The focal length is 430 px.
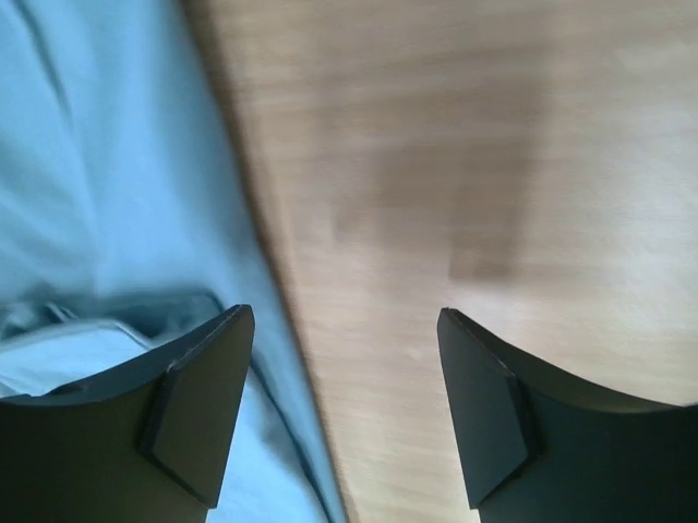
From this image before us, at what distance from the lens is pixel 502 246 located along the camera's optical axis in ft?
0.486

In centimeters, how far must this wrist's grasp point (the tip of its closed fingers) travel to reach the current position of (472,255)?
5.1

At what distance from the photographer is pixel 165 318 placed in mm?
207

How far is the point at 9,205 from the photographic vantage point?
0.718 ft

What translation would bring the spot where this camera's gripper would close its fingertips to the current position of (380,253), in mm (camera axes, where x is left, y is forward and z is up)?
(-14, 17, 21)

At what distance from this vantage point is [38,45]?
0.168m

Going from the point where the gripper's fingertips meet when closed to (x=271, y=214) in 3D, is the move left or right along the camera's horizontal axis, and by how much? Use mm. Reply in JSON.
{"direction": "left", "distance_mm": 30}

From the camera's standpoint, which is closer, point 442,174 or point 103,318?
point 442,174

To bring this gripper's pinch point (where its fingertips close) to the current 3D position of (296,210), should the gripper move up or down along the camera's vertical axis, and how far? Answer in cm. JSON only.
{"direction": "up", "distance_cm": 3.8}

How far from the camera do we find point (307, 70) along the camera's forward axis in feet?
0.474

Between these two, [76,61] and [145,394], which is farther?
[76,61]

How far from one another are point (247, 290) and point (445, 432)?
0.111 meters

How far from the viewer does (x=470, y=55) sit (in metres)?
0.126

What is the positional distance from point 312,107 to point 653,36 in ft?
0.330

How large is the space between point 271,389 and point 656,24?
20.3 cm

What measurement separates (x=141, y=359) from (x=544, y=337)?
135 mm

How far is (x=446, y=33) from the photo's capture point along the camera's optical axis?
12.6cm

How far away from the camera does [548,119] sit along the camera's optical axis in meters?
0.126

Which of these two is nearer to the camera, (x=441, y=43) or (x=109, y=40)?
(x=441, y=43)

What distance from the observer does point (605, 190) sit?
12.9 centimetres

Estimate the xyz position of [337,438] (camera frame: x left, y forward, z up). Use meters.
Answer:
(0.007, 0.225, -0.094)

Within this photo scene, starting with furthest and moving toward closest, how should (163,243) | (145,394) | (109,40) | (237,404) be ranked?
1. (163,243)
2. (109,40)
3. (237,404)
4. (145,394)

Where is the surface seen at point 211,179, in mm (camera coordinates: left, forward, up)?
(55, 169, 32)

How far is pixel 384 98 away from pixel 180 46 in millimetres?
75

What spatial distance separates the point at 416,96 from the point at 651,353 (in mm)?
120

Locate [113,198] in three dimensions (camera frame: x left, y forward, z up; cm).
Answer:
(10.5, 18.7, 2.7)

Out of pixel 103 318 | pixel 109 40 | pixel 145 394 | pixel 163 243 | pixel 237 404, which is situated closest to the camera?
pixel 145 394
